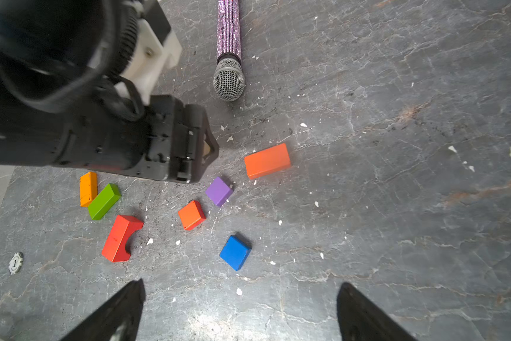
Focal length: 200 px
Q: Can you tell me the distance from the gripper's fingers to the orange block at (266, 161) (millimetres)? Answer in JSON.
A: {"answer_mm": 192}
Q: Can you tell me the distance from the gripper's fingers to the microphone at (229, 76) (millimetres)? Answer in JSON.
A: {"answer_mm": 271}
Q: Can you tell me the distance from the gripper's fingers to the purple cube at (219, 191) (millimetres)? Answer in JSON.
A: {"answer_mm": 192}
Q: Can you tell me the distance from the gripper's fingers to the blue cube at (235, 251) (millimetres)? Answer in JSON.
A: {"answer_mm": 162}
